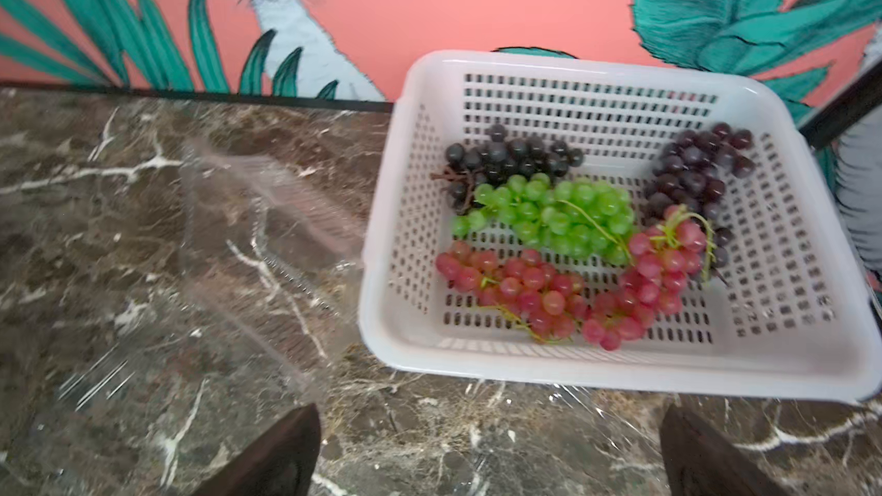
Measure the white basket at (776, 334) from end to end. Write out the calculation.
True size ≈ 35.8 cm
Opposite edges: (372, 206), (848, 243)
Size in the image = √((848 − 372)² + (243 − 206)²) = 477 px
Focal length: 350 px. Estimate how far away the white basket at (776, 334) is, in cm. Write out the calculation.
Distance = focal length × true size ÷ size in the image = 350 × 35.8 ÷ 477 = 26.3 cm
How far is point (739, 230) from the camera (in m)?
0.336
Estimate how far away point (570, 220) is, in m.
0.317
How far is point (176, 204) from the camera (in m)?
0.359
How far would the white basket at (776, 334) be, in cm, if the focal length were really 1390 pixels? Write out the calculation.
Distance = focal length × true size ÷ size in the image = 1390 × 35.8 ÷ 477 = 104.3 cm
